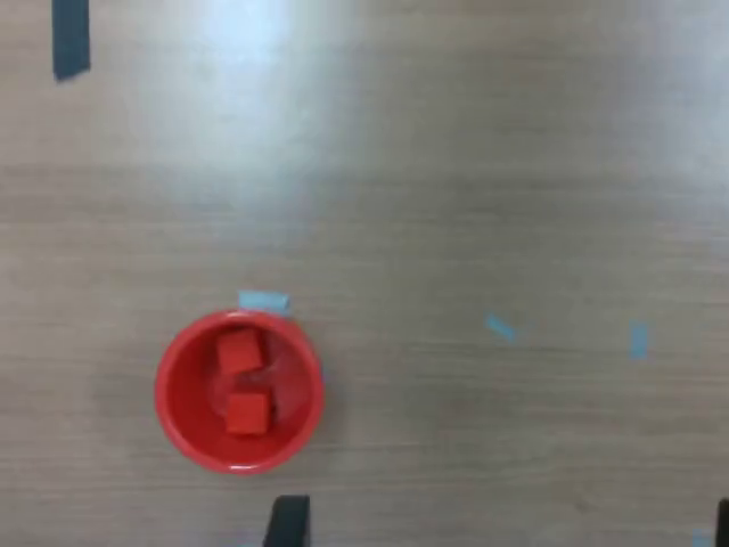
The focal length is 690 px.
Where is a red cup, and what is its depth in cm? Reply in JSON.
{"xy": [213, 369], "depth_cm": 46.0}
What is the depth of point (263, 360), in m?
0.447
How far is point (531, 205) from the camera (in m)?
0.461
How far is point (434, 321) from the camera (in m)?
0.469
